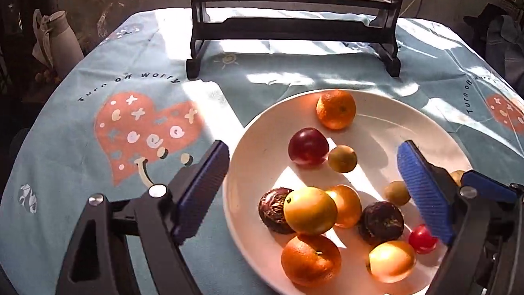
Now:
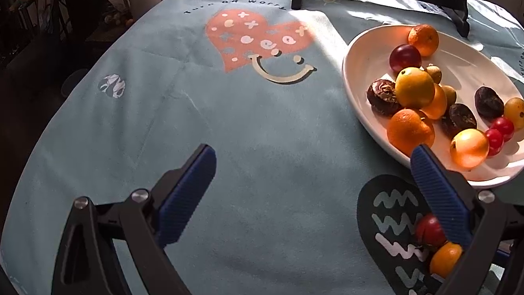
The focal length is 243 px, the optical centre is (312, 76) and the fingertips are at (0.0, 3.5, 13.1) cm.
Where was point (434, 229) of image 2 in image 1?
out of view
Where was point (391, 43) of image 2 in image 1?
[295, 121]
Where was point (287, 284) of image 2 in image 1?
out of view
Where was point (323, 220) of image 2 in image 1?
out of view
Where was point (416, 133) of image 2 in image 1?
[312, 273]
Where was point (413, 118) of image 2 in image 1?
[307, 256]
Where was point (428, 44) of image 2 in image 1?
[340, 118]
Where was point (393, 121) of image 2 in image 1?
[285, 255]
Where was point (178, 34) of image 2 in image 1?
[70, 135]
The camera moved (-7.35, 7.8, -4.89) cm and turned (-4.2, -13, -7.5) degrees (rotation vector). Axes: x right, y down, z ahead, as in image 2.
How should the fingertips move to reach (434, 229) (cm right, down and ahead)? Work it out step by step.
In image 1: out of view, so can't triangulate
Depth ~ 13.5 cm
Right of the camera ~ 9.0 cm
Down from the camera ~ 11.2 cm
From the fingertips = (right, down, depth) - fingertips = (9.0, 11.2, 13.5) - (0.0, 3.5, 13.1) = (9.0, 7.7, 0.4) cm
Between the fingers? no
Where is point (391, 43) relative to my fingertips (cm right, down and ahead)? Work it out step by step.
In image 1: (295, 121)
Lens distortion: small
Corrected for the turn = (295, 121) rotated by (4.2, 13, 7.5) degrees = (346, 104)
Shift in y = 104 - 43 = 61 px
Pixels from centre = 104 - 76 = 28 px
Depth = (focal length * move down - pixels from centre * move ahead) / shift = (243 * 7.8 - 28 * (-4.89)) / 61 = (1895.4 - (-136.92)) / 61 = 2032.32 / 61 = 33.3 cm
Right of the camera ~ 11.4 cm
Down from the camera ~ -4.7 cm
From the fingertips = (right, down, depth) - fingertips = (11.4, -4.7, 33.3) - (0.0, 3.5, 13.1) = (11.4, -8.2, 20.2) cm
Between the fingers? no
